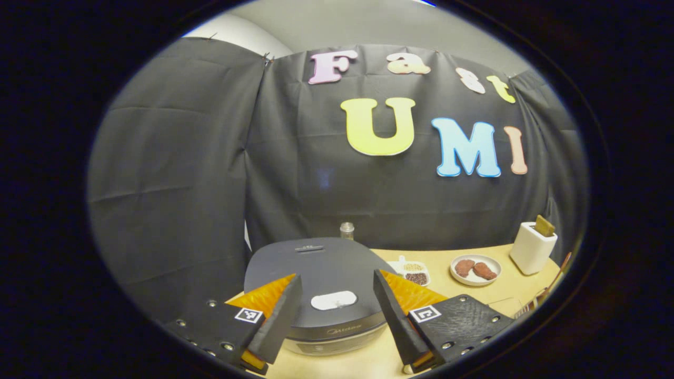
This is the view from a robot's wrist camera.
The distance between the lens and the point at column 233, row 148 is 75.0 cm.
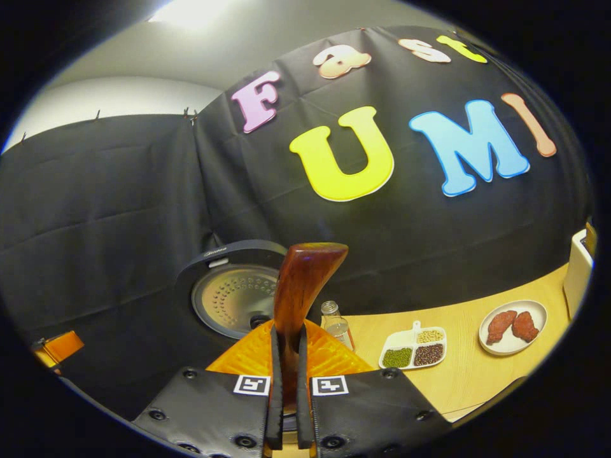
The distance between the lens and the point at column 229, row 246 is 27.4 cm.
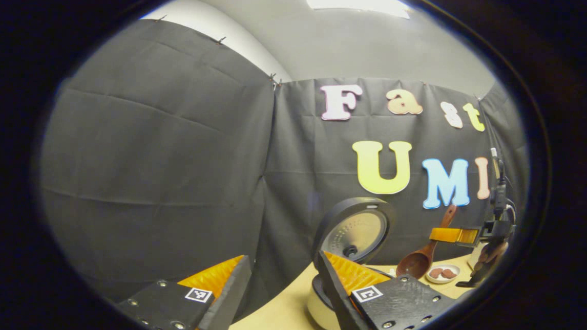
The distance between the lens and the point at column 183, row 106 is 54.8 cm.
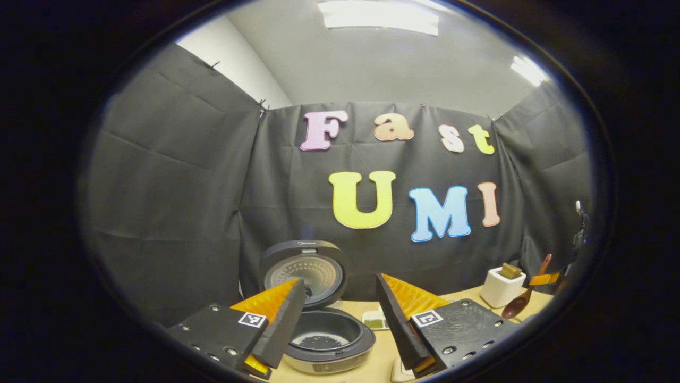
The distance between the lens and the point at column 356, row 267 is 78.6 cm.
